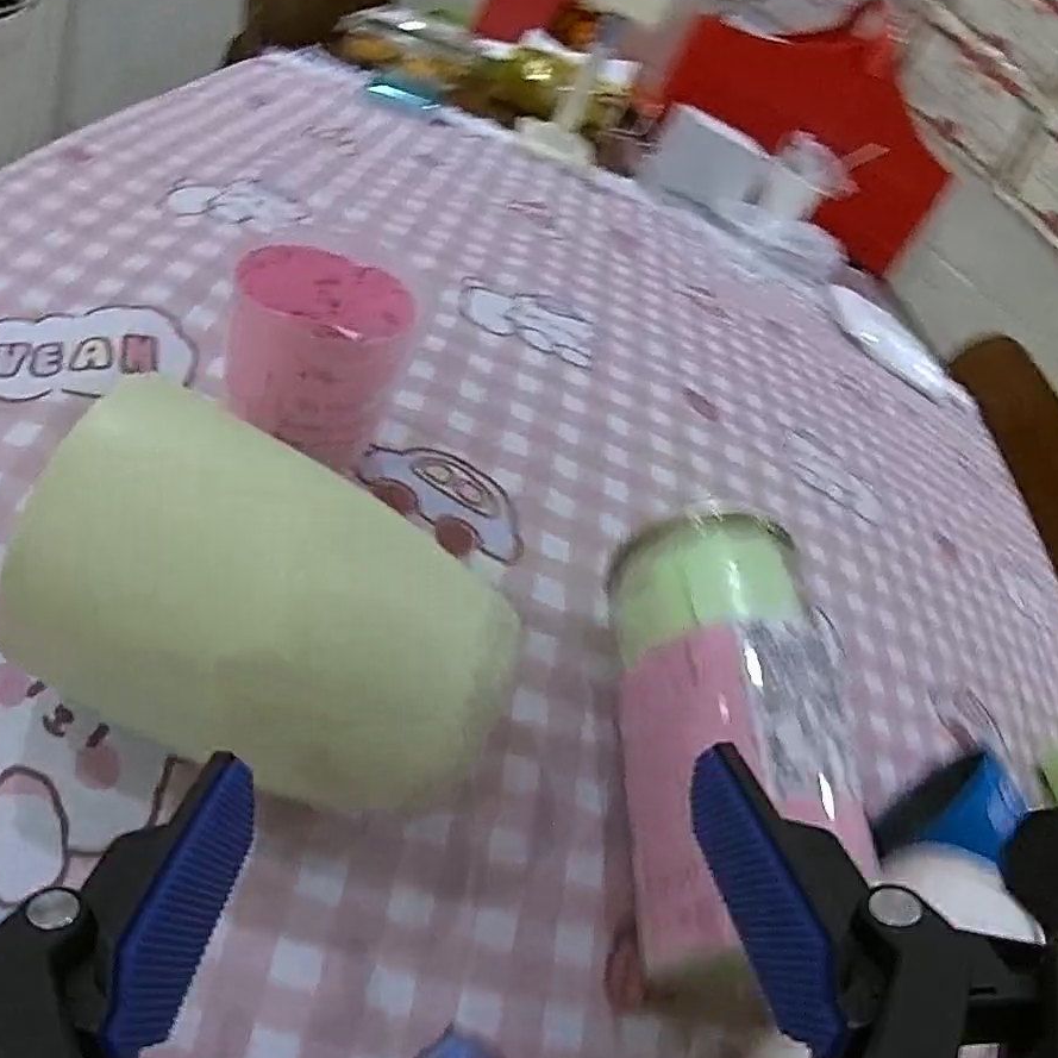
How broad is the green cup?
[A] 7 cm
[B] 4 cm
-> [A] 7 cm
